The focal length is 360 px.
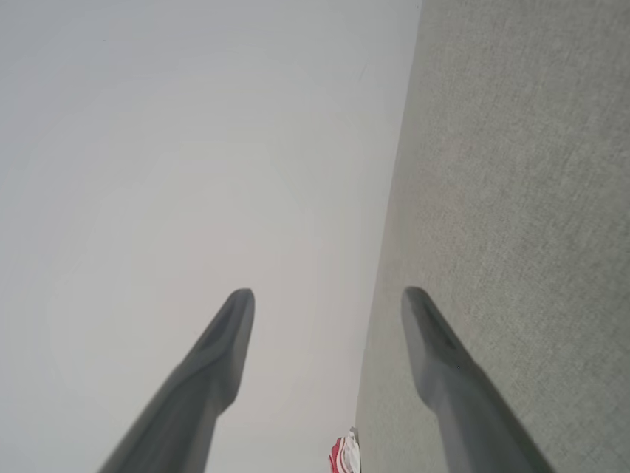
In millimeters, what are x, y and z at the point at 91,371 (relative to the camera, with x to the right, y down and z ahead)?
(-441, 267, 714)

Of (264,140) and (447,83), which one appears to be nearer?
(447,83)

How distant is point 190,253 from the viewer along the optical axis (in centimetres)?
61.5

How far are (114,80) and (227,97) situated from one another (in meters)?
0.15

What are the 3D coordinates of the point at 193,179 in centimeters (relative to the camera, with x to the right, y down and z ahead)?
(-18.7, -8.8, 56.2)

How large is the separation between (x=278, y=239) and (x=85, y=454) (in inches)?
28.83

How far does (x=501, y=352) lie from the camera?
0.19 m

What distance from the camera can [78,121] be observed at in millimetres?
511

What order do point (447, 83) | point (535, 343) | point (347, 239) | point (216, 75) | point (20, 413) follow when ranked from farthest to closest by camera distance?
point (20, 413), point (347, 239), point (216, 75), point (447, 83), point (535, 343)

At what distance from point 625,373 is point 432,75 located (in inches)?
9.63

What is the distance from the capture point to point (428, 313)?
0.288 ft

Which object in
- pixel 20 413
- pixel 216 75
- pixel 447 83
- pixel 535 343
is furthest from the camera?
pixel 20 413

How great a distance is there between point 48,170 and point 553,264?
2.094 ft

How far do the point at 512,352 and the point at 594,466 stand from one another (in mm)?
56

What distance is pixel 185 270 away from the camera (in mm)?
628

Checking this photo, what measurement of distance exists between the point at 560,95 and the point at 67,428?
105.7 cm

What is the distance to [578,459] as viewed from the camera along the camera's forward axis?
0.14 metres

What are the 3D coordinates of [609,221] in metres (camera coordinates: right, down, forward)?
(0.107, -0.005, 0.128)

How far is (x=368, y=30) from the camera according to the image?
475 mm

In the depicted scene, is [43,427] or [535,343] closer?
[535,343]

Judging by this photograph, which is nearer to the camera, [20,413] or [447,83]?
[447,83]

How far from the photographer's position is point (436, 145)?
0.27 metres

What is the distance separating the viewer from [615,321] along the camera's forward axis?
0.417ft
